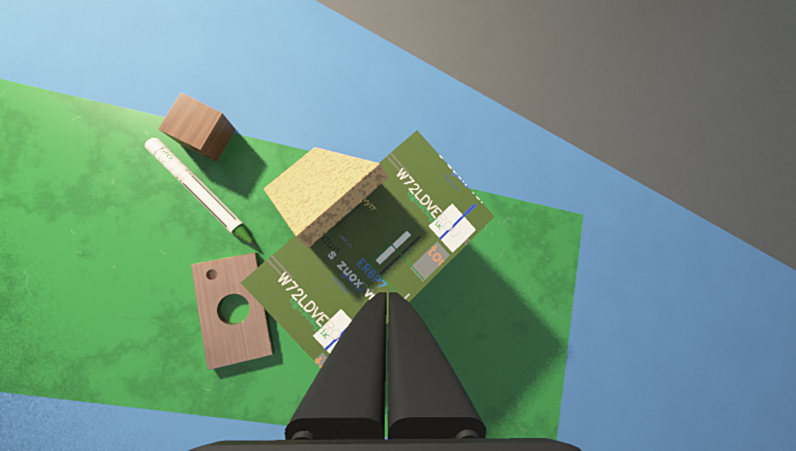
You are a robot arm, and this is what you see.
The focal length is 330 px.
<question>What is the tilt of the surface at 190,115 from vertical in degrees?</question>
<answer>90</answer>
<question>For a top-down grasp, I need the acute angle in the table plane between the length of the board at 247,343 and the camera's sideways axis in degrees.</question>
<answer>79</answer>
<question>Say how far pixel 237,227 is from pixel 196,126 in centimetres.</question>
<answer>8.0</answer>
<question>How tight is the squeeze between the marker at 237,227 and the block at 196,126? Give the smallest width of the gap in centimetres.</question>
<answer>0.8</answer>
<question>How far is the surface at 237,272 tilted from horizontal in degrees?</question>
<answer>0</answer>
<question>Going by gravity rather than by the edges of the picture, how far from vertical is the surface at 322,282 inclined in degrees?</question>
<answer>90</answer>
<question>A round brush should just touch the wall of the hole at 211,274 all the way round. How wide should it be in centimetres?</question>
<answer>0.8</answer>
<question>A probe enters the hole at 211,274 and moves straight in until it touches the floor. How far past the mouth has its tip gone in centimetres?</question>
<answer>0.6</answer>
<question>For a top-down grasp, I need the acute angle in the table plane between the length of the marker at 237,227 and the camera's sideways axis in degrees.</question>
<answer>45</answer>
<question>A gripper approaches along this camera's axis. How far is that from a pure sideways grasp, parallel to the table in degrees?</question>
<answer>79</answer>
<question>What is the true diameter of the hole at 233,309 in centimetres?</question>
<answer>2.4</answer>
